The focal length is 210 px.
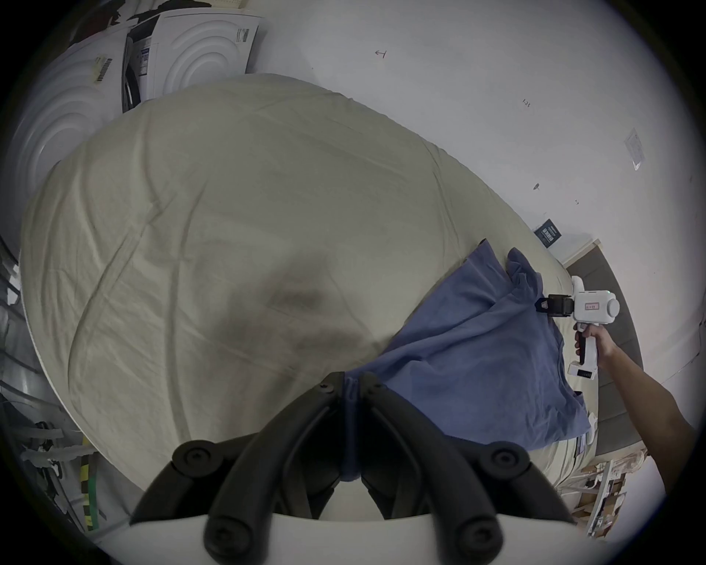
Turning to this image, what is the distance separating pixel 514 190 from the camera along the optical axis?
2.624 feet

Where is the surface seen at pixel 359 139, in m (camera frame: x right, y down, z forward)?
(0.014, -0.317, 0.390)

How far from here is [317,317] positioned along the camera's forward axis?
0.17m

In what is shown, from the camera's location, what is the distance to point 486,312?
0.25 metres

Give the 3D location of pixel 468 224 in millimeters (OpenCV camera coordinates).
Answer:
(241, -123, 385)

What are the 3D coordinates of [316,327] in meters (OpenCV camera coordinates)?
(-0.031, 0.037, 0.169)

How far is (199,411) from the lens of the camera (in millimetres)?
103

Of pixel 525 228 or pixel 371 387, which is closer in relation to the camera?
pixel 371 387

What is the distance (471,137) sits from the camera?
70.4 cm

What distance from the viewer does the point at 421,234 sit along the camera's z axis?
11.30 inches

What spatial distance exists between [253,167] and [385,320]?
9.82 inches

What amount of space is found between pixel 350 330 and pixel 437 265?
16.1 cm

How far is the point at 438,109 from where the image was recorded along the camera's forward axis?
0.66m

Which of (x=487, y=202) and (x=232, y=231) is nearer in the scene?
(x=232, y=231)

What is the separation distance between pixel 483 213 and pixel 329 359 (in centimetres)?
54.3

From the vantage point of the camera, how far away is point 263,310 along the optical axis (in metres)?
0.16

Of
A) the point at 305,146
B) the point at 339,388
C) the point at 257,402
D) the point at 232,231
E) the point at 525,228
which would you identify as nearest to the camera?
the point at 339,388

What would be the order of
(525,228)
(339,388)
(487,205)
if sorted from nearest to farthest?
(339,388), (487,205), (525,228)

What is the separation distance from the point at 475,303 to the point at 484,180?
93.7 cm

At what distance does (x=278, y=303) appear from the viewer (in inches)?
6.54

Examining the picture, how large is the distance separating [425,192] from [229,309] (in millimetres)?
380

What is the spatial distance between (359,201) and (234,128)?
0.27m

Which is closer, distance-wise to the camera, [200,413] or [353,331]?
[200,413]
